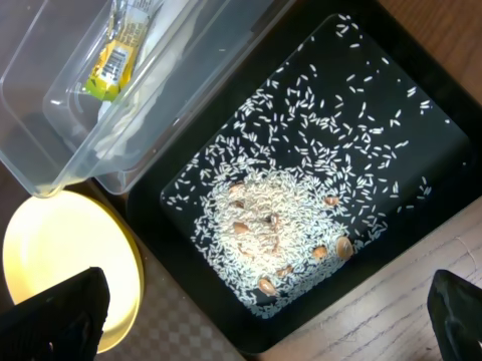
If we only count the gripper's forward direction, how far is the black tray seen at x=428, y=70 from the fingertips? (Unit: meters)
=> Projected onto the approach axis, the distance from the fingertips to the black tray seen at x=428, y=70 comes to 0.185 meters.
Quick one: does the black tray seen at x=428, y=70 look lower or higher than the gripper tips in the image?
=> The black tray seen at x=428, y=70 is higher in the image.
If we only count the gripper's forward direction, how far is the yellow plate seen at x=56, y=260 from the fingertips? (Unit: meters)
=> Projected onto the approach axis, the distance from the fingertips to the yellow plate seen at x=56, y=260 comes to 0.229 meters.
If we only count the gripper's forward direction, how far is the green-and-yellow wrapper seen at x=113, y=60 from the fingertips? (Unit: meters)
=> Projected onto the approach axis, the distance from the fingertips to the green-and-yellow wrapper seen at x=113, y=60 comes to 0.226 meters.
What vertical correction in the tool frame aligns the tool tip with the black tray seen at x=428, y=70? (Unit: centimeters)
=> The up/down offset of the black tray seen at x=428, y=70 from the tool axis, in the end effector's frame, is 4.4 centimeters up.
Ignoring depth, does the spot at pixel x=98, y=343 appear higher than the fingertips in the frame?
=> No.
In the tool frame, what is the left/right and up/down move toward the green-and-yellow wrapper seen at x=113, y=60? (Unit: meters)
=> The alignment correction needed for the green-and-yellow wrapper seen at x=113, y=60 in the gripper's frame is 0.132 meters to the left and 0.048 meters up.
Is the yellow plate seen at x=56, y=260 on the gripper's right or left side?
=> From the hand's current position, the yellow plate seen at x=56, y=260 is to the left.
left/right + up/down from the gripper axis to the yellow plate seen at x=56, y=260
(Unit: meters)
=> In the gripper's own frame, pointing the fingers straight at the yellow plate seen at x=56, y=260 calls for a shift of 0.243 meters to the left and 0.171 meters down.
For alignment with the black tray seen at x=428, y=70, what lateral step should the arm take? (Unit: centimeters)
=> To be in line with the black tray seen at x=428, y=70, the fingertips should slide 12.2 centimeters to the right.
